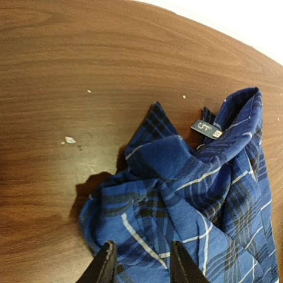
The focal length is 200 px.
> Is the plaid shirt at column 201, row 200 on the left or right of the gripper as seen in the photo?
Right
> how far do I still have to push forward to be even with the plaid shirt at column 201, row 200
95 mm
